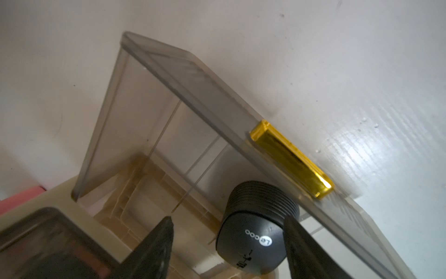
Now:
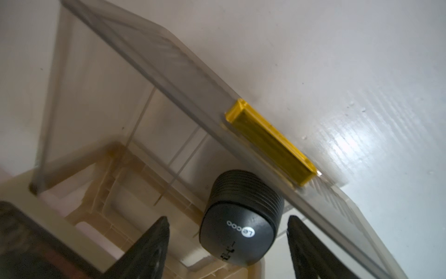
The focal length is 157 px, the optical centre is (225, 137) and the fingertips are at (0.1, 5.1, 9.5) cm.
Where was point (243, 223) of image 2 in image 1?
[260, 232]
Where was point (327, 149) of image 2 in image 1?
[340, 162]
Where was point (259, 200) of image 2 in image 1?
[276, 210]
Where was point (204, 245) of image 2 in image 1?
[221, 253]
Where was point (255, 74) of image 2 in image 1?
[271, 91]
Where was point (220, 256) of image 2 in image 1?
[236, 264]
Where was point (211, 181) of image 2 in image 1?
[228, 191]
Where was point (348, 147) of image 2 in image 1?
[361, 161]
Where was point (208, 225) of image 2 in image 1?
[226, 233]
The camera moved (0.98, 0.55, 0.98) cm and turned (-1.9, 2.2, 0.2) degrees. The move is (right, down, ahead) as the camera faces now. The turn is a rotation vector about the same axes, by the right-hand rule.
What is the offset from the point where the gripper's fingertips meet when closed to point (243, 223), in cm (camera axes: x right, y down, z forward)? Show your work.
Same point in image 1: (260, 232)
Lens distortion: small
Without the rotation = (260, 232) rotated by (1.9, -2.2, -0.2) degrees = (253, 224)
Disparity in x = 253 − 243 = 10 px
Pixels from centre = 253 − 225 = 28 px
Depth = (focal length × move right − pixels from centre × move ahead) / disparity = (157 × 0.98 − 28 × 0.98) / 10 = (153.86 − 27.44) / 10 = 126.42 / 10 = 12.6 cm
Right of the camera ≈ 1.4 cm
Down from the camera ≈ 6.4 cm
Offset = (right, down, depth) − fingertips = (1.4, 6.4, 12.6) − (0.1, 5.1, 9.5) = (1.3, 1.3, 3.1) cm
If I closed now, would that point be between the fingertips? no
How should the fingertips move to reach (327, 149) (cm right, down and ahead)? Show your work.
Same point in image 1: (340, 162)
Lens distortion: small
Without the rotation = (340, 162) rotated by (1.9, -2.2, -0.2) degrees = (331, 156)
Disparity in y = 156 − 149 = 7 px, too small to triangulate
Estimated depth ≈ 12.1 cm
Right of the camera = (x − centre x) × depth / focal length = (327 − 225) × 12.1 / 157 = 7.9 cm
Down from the camera = (y − centre y) × depth / focal length = (149 − 137) × 12.1 / 157 = 0.9 cm
Offset = (right, down, depth) − fingertips = (7.9, 0.9, 12.1) − (0.1, 5.1, 9.5) = (7.8, -4.2, 2.6) cm
If I closed now, would that point be between the fingertips? no
